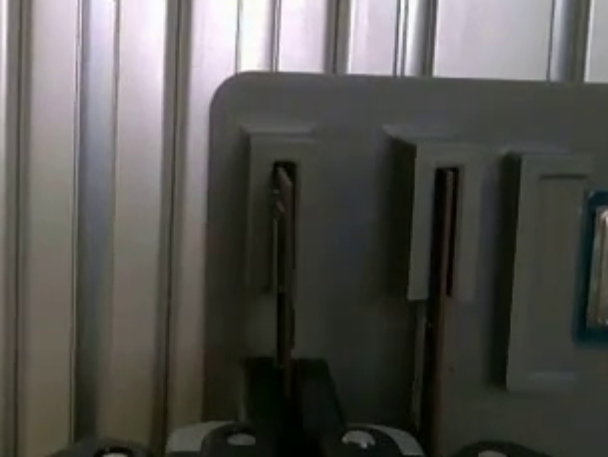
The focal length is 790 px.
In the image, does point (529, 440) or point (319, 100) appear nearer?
point (319, 100)

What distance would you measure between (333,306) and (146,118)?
66 mm

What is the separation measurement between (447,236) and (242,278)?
1.99 inches

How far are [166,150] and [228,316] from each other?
0.044m

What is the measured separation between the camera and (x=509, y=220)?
19.7 centimetres

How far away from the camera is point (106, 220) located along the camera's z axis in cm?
19.8

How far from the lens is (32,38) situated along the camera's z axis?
0.616 feet

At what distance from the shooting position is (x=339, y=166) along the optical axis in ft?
0.633

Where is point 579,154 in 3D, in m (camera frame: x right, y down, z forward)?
(0.066, -0.018, 0.196)

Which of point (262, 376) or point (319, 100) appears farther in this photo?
point (319, 100)

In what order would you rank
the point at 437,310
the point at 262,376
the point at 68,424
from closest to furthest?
1. the point at 262,376
2. the point at 437,310
3. the point at 68,424

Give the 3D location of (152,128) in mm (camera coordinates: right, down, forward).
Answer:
(-38, -25, 195)

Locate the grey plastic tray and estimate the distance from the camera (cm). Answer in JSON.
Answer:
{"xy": [383, 126], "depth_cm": 19.3}

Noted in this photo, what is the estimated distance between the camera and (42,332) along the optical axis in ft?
0.660

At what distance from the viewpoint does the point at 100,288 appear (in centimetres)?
20.1

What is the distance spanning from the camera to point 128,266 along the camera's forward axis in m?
0.201

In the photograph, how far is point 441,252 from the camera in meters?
0.179

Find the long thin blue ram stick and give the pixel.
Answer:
(286, 246)

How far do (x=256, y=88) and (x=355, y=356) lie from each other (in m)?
0.071
